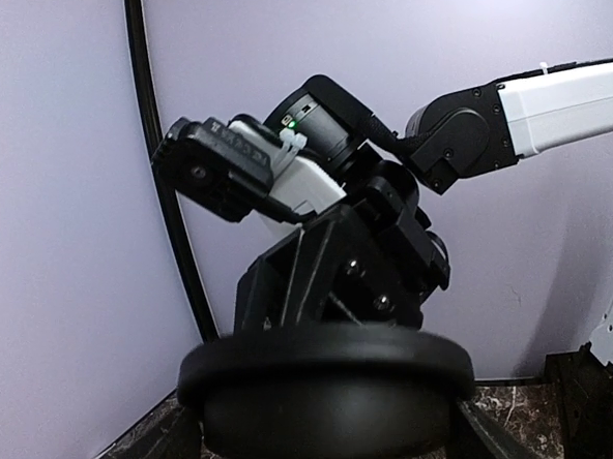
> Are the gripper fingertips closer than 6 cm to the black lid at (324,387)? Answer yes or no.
Yes
